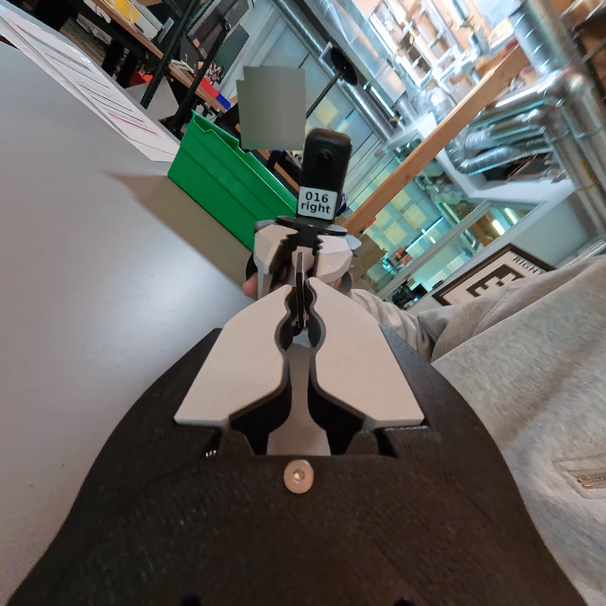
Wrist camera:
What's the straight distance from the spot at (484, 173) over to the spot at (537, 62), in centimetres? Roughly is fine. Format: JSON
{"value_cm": 210}

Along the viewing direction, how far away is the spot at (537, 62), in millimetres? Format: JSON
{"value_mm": 1941}

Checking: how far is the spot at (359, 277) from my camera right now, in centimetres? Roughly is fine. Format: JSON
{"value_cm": 461}

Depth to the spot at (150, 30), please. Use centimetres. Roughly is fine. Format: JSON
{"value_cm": 443}

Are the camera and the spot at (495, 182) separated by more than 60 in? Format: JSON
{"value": true}

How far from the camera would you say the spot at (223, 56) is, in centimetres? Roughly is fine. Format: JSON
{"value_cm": 452}

